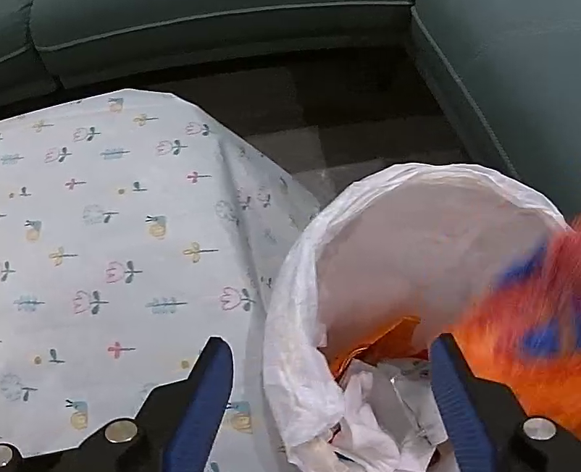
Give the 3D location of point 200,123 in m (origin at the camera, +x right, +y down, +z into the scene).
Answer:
(-0.075, -0.091, 0.352)

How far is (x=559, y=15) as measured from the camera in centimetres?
57.7

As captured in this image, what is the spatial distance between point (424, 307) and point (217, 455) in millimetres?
265

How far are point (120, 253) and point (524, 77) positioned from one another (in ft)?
1.77

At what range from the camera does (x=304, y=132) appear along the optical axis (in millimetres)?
948

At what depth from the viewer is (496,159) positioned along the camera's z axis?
56.8 centimetres

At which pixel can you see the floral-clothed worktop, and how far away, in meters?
(1, 279), 0.266 meters

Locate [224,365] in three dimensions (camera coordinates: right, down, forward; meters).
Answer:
(-0.017, 0.033, 0.111)

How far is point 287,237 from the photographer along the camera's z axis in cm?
42.3

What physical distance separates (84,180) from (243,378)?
19.0 cm

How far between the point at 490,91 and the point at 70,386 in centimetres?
60.2

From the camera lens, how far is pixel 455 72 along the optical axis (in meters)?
0.63

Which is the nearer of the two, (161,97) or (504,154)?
(161,97)

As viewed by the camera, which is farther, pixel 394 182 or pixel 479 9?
pixel 479 9

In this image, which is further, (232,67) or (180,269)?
(232,67)

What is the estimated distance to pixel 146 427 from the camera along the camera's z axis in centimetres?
8.1

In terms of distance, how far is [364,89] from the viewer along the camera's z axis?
1031mm

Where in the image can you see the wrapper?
(566, 329)

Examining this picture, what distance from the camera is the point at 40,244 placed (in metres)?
0.28
